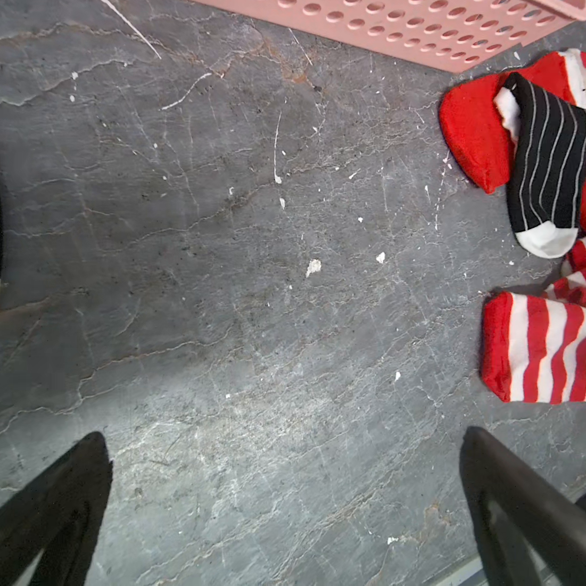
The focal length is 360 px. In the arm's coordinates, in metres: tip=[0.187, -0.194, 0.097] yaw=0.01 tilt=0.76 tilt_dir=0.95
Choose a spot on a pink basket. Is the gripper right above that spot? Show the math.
Pink basket: at (426, 6)
Spot straight below the gripper: (196, 387)
Offset right in the picture: about 0.101 m
Offset up in the picture: about 0.183 m
Picture right, in the arm's axes = (cos(yaw), sin(yaw)) = (cos(0.01), sin(0.01)) = (1.000, 0.010)
Picture up, in the arm's axes = (-sin(yaw), cos(yaw)) = (-0.010, 1.000)
Move = offset right * picture right + offset up * picture up = 0.101 * (1.000, 0.010) + 0.183 * (-0.010, 1.000) = (0.099, 0.184) m
Goal = tip + move = (0.187, -0.194) + (0.099, 0.184) = (0.286, -0.010) m
Distance to move = sqrt(0.099^2 + 0.184^2) = 0.209 m
Lined up (within 0.02 m)? 0.209 >= 0.02, so no
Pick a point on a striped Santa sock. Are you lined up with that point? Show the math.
Striped Santa sock: at (554, 338)
Spot straight below the gripper: (196, 387)
Offset right in the picture: about 0.269 m
Offset up in the picture: about 0.010 m
Picture right, in the arm's axes = (cos(yaw), sin(yaw)) = (cos(0.01), sin(0.01)) = (1.000, 0.010)
Picture up, in the arm's axes = (-sin(yaw), cos(yaw)) = (-0.010, 1.000)
Move = offset right * picture right + offset up * picture up = 0.269 * (1.000, 0.010) + 0.010 * (-0.010, 1.000) = (0.269, 0.013) m
Goal = tip + move = (0.187, -0.194) + (0.269, 0.013) = (0.456, -0.181) m
Distance to move = sqrt(0.269^2 + 0.013^2) = 0.269 m
Lined up (within 0.02 m)? 0.269 >= 0.02, so no
